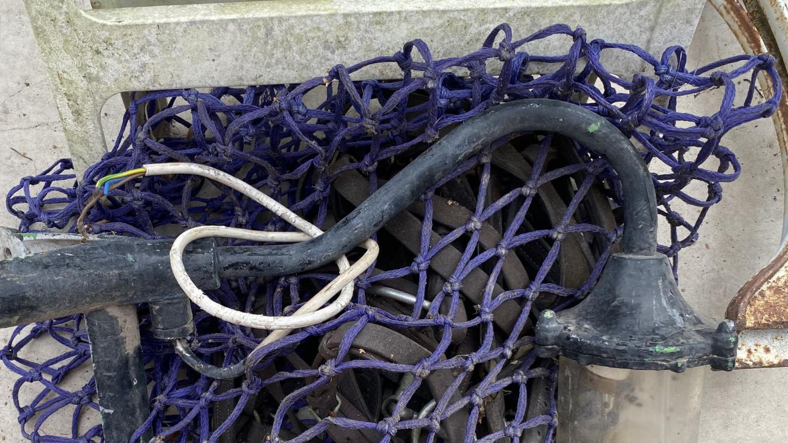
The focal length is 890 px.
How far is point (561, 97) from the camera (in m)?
0.625
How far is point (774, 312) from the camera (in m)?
0.690
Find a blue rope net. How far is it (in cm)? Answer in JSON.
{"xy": [454, 336], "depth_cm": 64.7}
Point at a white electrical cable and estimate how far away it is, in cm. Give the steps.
Position in the image: (292, 219)
Edges: (145, 173), (342, 310)
Size in pixels = sqrt((342 - 145)**2 + (310 - 173)**2) = 240 px
Physical size ~ 16.6 cm
Distance from the camera = focal length * physical size / size in pixels = 890 * 16.6 / 240 = 61.6 cm
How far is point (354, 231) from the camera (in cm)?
62.5
